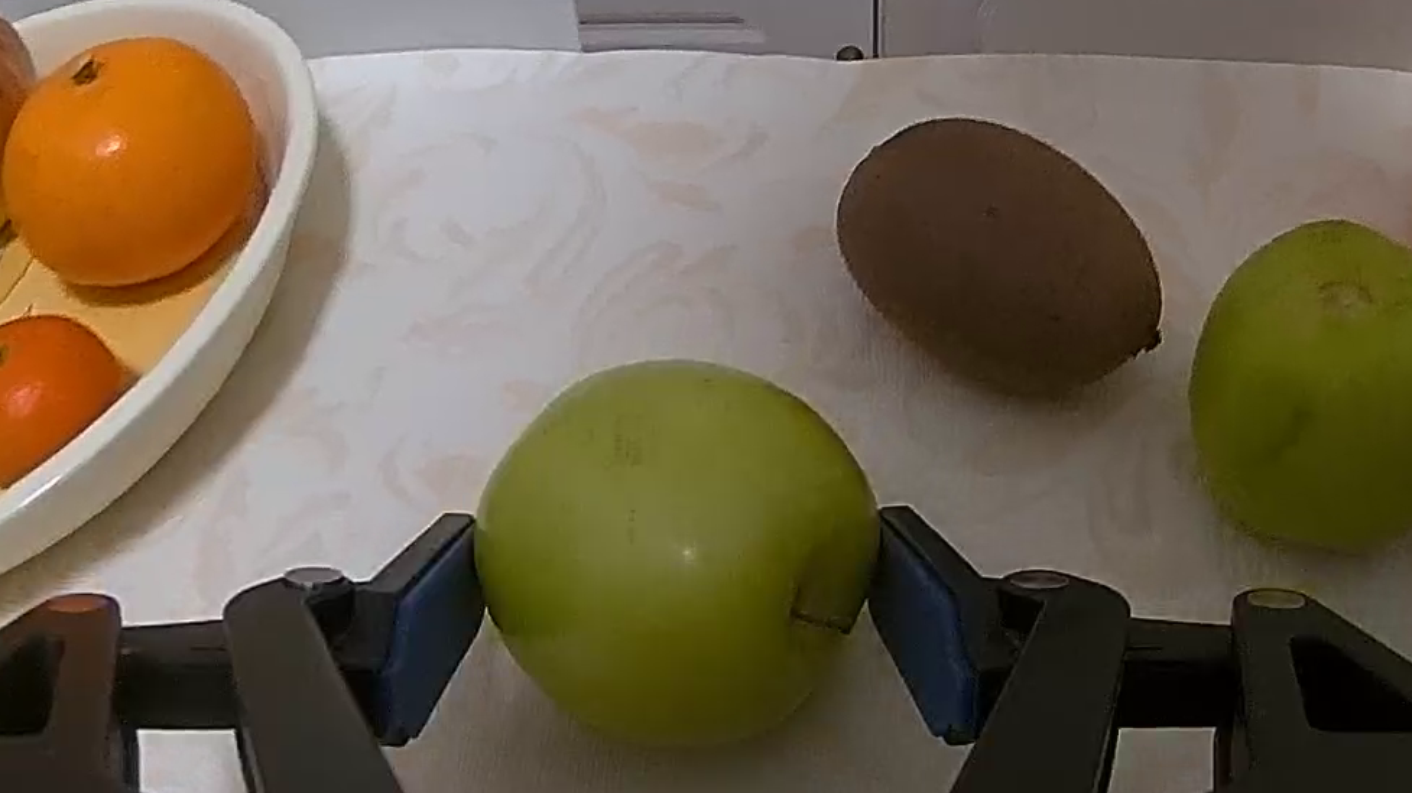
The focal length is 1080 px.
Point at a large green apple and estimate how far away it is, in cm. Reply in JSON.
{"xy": [674, 532], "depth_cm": 12.3}
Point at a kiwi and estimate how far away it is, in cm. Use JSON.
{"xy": [979, 239], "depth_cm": 18.3}
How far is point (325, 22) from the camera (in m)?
0.283
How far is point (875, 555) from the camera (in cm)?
13.5
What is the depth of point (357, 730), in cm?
7.6
